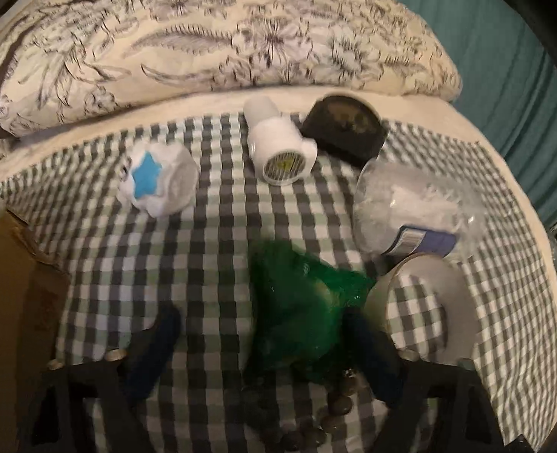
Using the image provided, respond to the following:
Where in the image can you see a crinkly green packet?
[300,308]

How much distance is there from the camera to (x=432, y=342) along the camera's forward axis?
118 mm

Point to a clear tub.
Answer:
[406, 210]

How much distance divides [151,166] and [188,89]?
0.189m

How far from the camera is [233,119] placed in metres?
0.226

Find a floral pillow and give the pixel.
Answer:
[232, 43]

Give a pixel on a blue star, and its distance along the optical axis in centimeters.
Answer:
(146, 176), 12.7 centimeters

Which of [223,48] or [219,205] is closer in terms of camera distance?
[219,205]

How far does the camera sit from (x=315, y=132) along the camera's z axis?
0.620 feet

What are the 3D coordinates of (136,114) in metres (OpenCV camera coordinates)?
(-0.180, -0.151, 0.236)

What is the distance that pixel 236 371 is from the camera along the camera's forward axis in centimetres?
10.3

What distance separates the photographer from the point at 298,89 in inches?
11.30

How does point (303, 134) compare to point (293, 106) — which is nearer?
point (303, 134)

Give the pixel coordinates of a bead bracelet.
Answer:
[323,421]

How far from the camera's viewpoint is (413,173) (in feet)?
0.412

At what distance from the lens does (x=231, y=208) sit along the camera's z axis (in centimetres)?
16.4

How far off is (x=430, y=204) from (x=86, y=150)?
322mm

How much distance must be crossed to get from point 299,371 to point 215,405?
4.9cm

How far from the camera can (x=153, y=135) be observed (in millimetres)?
205

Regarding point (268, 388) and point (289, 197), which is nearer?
point (268, 388)

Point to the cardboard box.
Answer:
[2,308]

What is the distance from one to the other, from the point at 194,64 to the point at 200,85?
33mm

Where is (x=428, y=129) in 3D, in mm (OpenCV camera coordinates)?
(210, -138, 253)
